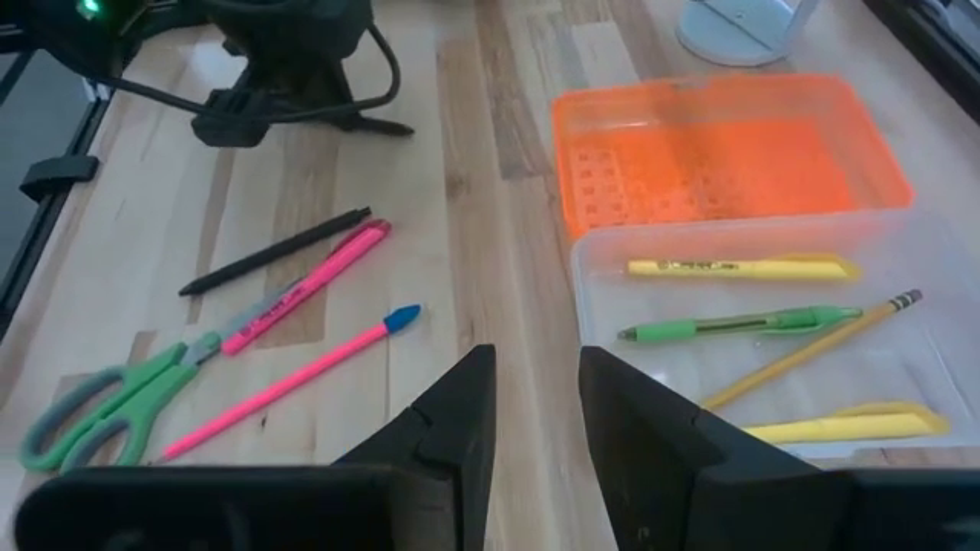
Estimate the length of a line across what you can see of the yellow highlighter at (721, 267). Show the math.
True size ≈ 14.2 cm
Edges: (627, 267), (858, 267)
Size in the image = 858 − 627 = 231 px
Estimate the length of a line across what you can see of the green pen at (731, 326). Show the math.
True size ≈ 14.3 cm
Edges: (621, 338), (863, 313)
Size in the image = √((863 − 621)² + (338 − 313)²) = 243 px
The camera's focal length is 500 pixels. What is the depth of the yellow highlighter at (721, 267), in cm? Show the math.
Depth = focal length × true size ÷ size in the image = 500 × 14.2 ÷ 231 = 30.7 cm
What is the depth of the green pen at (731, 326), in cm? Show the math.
Depth = focal length × true size ÷ size in the image = 500 × 14.3 ÷ 243 = 29.4 cm
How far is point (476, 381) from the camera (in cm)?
8.5
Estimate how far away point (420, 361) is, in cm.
31.1
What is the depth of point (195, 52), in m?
0.511
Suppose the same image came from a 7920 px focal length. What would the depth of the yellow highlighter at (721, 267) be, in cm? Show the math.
Depth = focal length × true size ÷ size in the image = 7920 × 14.2 ÷ 231 = 486.9 cm
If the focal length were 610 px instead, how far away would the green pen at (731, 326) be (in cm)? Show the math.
Depth = focal length × true size ÷ size in the image = 610 × 14.3 ÷ 243 = 35.9 cm
